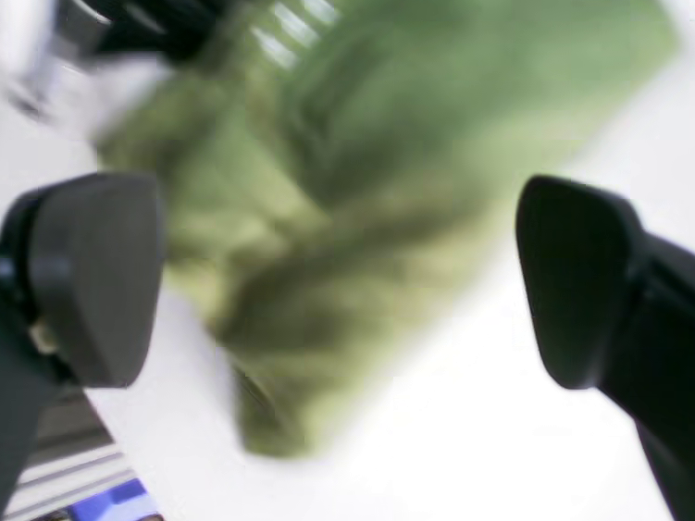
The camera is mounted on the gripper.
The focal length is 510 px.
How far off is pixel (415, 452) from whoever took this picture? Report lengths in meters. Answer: approx. 0.230 m
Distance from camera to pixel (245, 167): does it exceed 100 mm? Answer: yep
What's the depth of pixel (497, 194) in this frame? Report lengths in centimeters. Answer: approx. 22.6 cm
